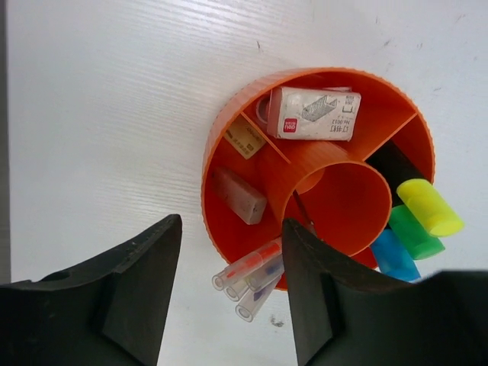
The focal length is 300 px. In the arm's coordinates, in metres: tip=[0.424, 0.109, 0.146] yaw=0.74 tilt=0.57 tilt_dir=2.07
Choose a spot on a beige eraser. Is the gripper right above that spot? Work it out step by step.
Beige eraser: pixel (242, 198)
Going straight down, the gripper lands at: (217, 175)
Error right in the picture: about 0.016 m
Error up in the picture: about -0.009 m
Picture right, in the arm's axes = (cos(yaw), sin(yaw)) = (cos(0.74), sin(0.74)) = (0.738, 0.674)
Picture up, in the arm's axes = (-sin(yaw), cos(yaw)) = (-0.674, 0.738)
Move = error right * picture right + error up * picture up = 0.016 * (0.738, 0.674) + (-0.009) * (-0.674, 0.738) = (0.018, 0.004) m
Target = tip + move = (0.424, 0.109) + (0.018, 0.004) = (0.442, 0.113) m
Length of the move = sqrt(0.018^2 + 0.004^2) = 0.018 m
Lined up (within 0.02 m)? 0.018 < 0.02, so yes
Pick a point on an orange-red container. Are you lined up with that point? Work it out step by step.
Orange-red container: pixel (345, 194)
Going straight down, the gripper lands at: (217, 175)
Error right in the picture: about 0.087 m
Error up in the picture: about -0.007 m
Picture right, in the arm's axes = (cos(yaw), sin(yaw)) = (cos(0.74), sin(0.74)) = (0.738, 0.674)
Picture up, in the arm's axes = (-sin(yaw), cos(yaw)) = (-0.674, 0.738)
Move = error right * picture right + error up * picture up = 0.087 * (0.738, 0.674) + (-0.007) * (-0.674, 0.738) = (0.069, 0.053) m
Target = tip + move = (0.424, 0.109) + (0.069, 0.053) = (0.493, 0.162) m
Length of the move = sqrt(0.069^2 + 0.053^2) = 0.087 m
Lined up (within 0.02 m)? 0.087 >= 0.02, so no
